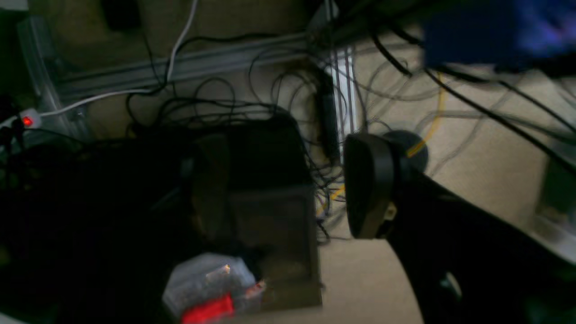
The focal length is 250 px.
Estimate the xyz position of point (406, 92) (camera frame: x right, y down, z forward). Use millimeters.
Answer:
(354, -225, 758)

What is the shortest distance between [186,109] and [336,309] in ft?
3.060

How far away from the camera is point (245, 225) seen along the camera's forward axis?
34.5 centimetres

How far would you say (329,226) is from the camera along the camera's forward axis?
85.8cm

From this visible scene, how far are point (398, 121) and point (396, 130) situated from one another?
0.097ft

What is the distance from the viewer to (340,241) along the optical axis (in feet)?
2.881

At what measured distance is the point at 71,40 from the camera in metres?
0.578

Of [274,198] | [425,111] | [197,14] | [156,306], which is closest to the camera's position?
[156,306]

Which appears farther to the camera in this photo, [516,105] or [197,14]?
[516,105]

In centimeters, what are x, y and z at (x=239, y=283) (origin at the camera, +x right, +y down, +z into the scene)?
(-8.3, 18.5, 37.9)

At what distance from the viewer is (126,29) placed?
0.573 metres

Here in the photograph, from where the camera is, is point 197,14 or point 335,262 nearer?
point 197,14

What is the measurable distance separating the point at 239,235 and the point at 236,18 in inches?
19.85

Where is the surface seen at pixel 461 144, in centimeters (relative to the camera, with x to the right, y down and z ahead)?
(58.4, -7.0, 83.9)

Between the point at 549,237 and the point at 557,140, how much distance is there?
0.367 meters

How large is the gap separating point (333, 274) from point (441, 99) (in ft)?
2.362

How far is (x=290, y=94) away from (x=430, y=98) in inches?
18.21

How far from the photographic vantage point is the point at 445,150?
2.784 ft

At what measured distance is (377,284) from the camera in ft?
3.159

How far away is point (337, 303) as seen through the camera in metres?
0.982

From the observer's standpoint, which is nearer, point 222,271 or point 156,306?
point 156,306

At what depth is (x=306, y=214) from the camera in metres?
0.342

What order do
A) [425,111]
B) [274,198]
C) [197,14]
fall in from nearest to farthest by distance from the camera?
[274,198] → [197,14] → [425,111]
